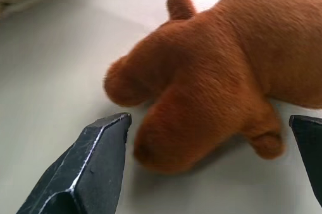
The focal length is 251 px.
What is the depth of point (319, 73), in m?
0.09
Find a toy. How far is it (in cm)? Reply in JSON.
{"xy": [245, 62], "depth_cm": 9.1}
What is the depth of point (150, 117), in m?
0.10
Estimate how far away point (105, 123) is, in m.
0.08
